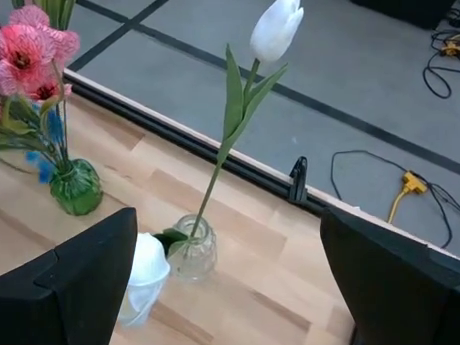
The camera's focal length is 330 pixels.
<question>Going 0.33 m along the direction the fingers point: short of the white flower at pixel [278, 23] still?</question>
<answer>No.</answer>
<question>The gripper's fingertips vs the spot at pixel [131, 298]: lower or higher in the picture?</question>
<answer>Higher.</answer>
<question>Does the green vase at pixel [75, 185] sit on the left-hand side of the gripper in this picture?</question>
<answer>Yes.</answer>
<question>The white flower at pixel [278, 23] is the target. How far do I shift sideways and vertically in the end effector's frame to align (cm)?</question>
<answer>3.7 cm to the right, 7.0 cm up.</answer>
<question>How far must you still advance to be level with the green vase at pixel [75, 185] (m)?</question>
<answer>0.304 m.</answer>
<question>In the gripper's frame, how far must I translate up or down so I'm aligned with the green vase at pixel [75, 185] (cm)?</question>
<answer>11.9 cm down.</answer>
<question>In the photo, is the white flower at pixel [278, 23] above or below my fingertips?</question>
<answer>Above.</answer>
